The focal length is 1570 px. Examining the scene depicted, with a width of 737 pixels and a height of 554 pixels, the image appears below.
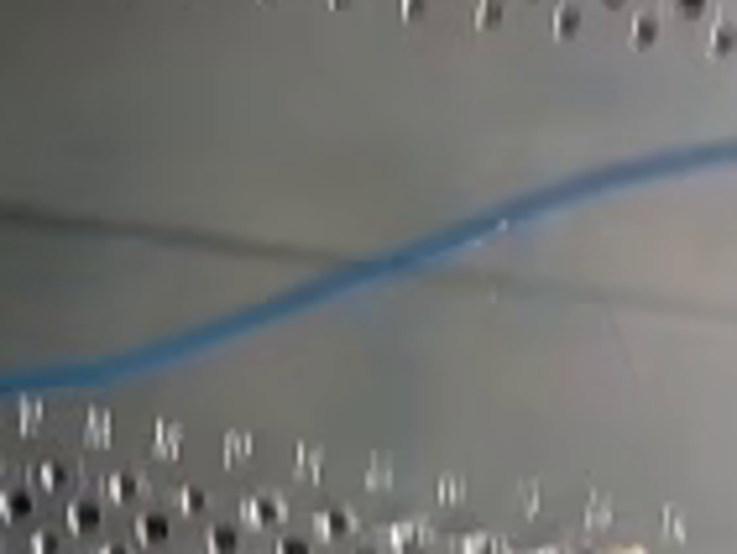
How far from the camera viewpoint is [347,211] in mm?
430

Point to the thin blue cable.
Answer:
[405,263]

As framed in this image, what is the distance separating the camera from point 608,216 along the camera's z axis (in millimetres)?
428

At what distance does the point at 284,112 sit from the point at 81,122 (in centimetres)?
5.6

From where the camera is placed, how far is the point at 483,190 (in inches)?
16.89

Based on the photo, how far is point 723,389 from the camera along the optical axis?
16.92 inches

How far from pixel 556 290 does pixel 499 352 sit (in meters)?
0.02

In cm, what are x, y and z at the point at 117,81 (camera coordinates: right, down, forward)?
(-6.8, -5.4, 43.0)

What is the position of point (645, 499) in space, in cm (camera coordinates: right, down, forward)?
(7.4, 6.0, 43.1)

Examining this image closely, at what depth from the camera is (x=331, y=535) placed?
0.43 m

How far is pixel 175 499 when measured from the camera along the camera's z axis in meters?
0.43

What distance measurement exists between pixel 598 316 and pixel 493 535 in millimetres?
66

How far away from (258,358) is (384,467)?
0.05 meters

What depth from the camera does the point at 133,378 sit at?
433 millimetres

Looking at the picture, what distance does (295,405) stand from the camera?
1.418ft
